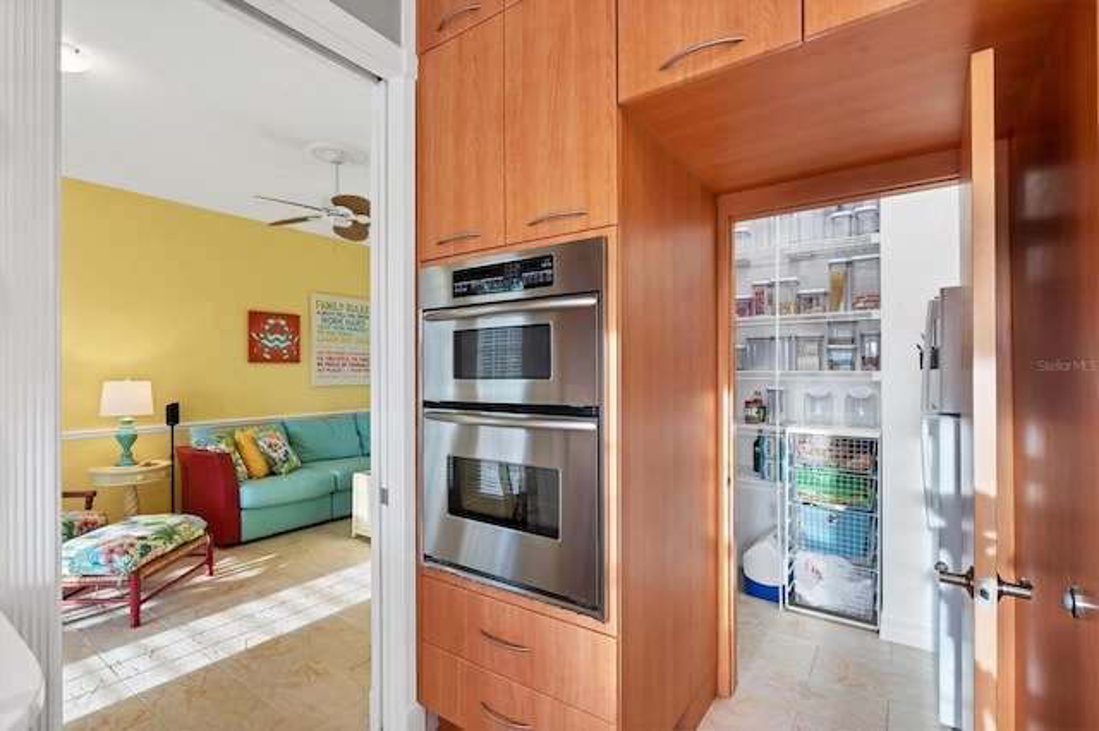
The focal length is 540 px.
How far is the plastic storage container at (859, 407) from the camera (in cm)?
302.7
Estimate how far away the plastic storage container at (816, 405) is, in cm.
315.8
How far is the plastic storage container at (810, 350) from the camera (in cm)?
315.4
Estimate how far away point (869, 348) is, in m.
2.979
